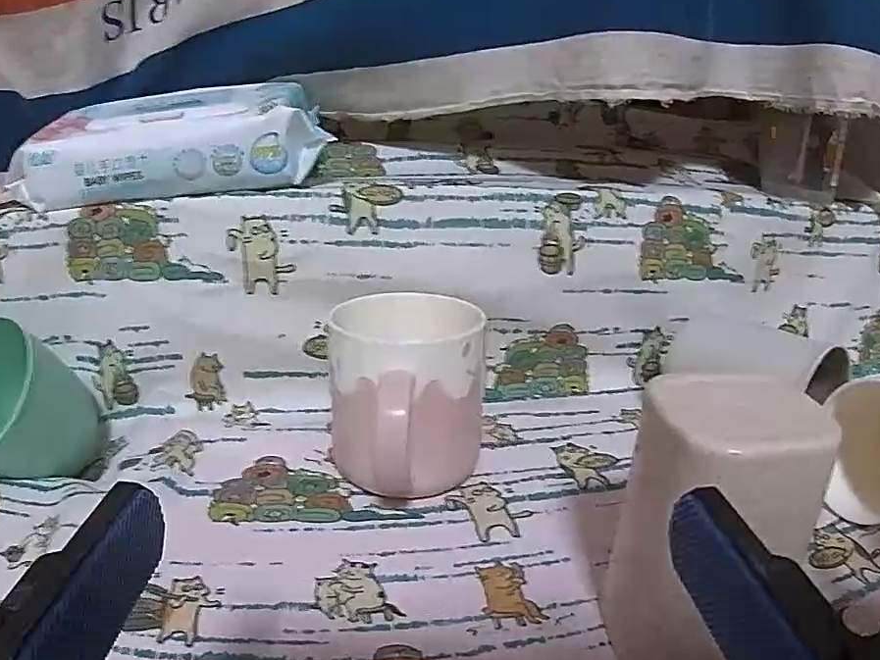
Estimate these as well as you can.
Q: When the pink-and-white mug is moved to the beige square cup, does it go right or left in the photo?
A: right
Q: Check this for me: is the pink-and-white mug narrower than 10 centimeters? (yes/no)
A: Yes.
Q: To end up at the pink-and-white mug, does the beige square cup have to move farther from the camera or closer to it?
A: farther
